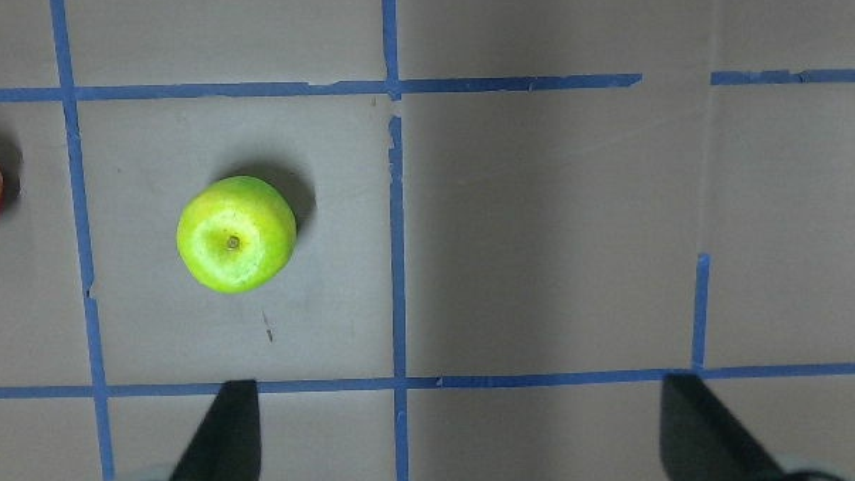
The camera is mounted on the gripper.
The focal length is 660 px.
How far should you strafe to line up with the green apple @ (234, 234), in centimeters? Number only. Use signs: + is left. +12.9
Tell me how far into the scene the green apple @ (234, 234) sits, measured from the camera. In centimeters, please. Number only. 44.8
